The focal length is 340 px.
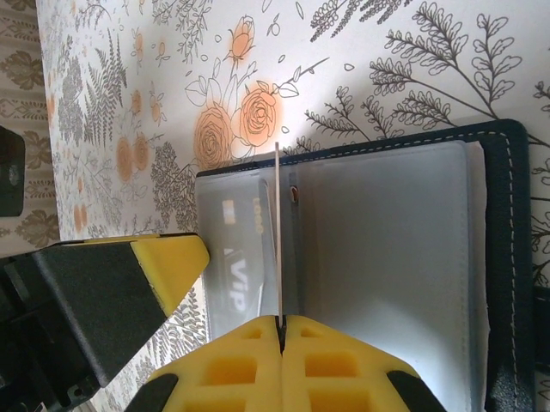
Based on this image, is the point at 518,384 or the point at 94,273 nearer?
the point at 518,384

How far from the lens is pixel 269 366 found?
0.07 metres

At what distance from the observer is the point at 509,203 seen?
8.4 centimetres

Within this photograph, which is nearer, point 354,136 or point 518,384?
point 518,384

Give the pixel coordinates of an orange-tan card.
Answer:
(278, 232)

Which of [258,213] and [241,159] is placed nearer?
[258,213]

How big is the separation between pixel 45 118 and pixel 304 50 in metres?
0.66

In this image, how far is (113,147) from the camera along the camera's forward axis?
0.32 m

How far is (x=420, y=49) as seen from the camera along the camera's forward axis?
9.9 centimetres

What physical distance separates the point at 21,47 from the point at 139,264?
67.8cm

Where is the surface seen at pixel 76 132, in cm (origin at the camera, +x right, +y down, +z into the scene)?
(-25.4, -9.2, 41.9)

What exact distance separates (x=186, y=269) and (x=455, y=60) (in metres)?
0.13

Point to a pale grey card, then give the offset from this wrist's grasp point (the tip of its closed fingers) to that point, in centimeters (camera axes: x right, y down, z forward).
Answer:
(231, 266), offset (-2.4, -0.5, 7.5)

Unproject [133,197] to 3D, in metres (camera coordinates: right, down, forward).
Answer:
(-0.124, -0.007, 0.287)

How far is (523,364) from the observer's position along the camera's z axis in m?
0.08

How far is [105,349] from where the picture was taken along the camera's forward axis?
132 mm

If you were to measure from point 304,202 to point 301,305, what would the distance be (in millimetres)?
43

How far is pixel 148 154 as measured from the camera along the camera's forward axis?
0.838ft

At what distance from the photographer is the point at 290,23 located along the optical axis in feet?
0.45
